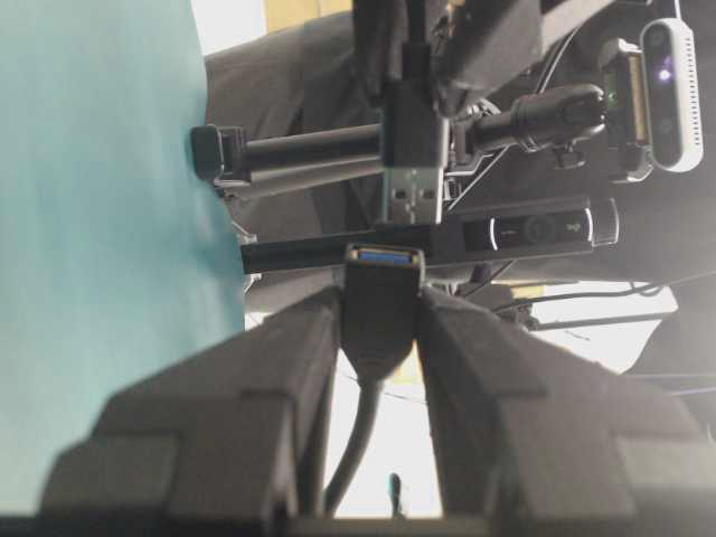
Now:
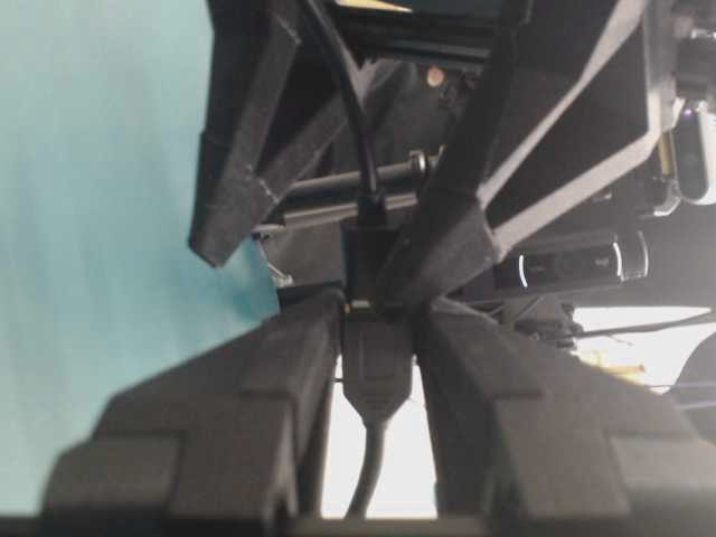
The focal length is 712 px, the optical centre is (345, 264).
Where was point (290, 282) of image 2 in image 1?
[254, 240]
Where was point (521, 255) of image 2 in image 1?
[493, 218]
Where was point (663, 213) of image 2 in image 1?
[637, 179]
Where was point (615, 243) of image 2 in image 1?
[588, 208]
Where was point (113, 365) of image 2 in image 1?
[67, 305]
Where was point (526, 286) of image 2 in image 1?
[497, 250]
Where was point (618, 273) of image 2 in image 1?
[589, 239]
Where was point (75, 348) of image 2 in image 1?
[26, 283]
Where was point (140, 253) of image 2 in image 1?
[99, 193]
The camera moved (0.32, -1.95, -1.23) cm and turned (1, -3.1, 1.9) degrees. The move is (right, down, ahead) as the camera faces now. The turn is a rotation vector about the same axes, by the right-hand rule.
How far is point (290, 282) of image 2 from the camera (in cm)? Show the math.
Same point in image 1: (254, 240)
Lens distortion: small
Without the rotation = (254, 240) rotated by (-1, 3.1, -1.9) degrees = (292, 255)
Disparity in y = 255 − 282 = -27 px
Pixels from centre = 255 − 264 = -9 px
Depth = (focal length × move down − pixels from centre × move ahead) / disparity = (712 × (-1.95) − (-9) × (-1.23)) / (-27) = (-1388.4 − 11.07) / (-27) = -1399.47 / (-27) = 51.8 cm
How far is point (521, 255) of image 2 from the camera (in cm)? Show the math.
Same point in image 1: (493, 218)
Lens distortion: small
Without the rotation = (493, 218) rotated by (-1, 3.1, -1.9) degrees = (532, 224)
Disparity in y = 224 − 255 = -31 px
Pixels from centre = 224 − 264 = -40 px
Depth = (focal length × move down − pixels from centre × move ahead) / disparity = (712 × (-1.95) − (-40) × (-1.23)) / (-31) = (-1388.4 − 49.2) / (-31) = -1437.6 / (-31) = 46.4 cm
